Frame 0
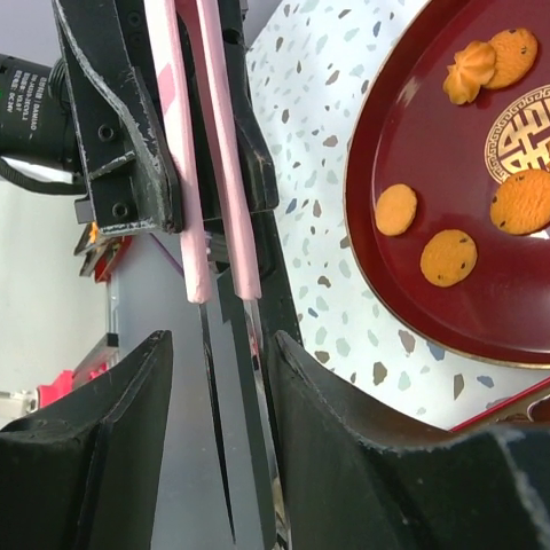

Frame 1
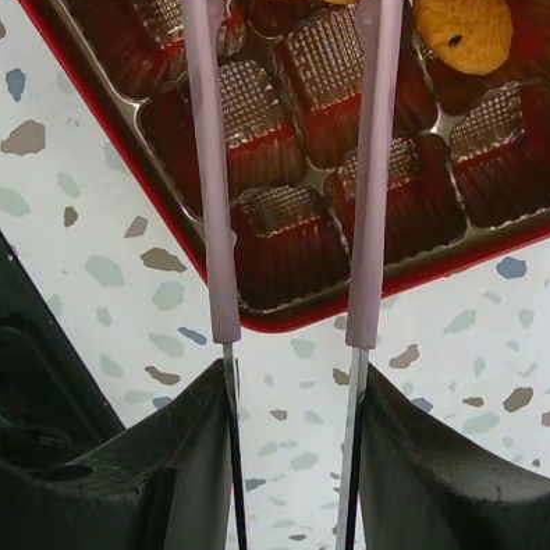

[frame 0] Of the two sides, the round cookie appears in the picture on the right.
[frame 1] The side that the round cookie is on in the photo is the right.
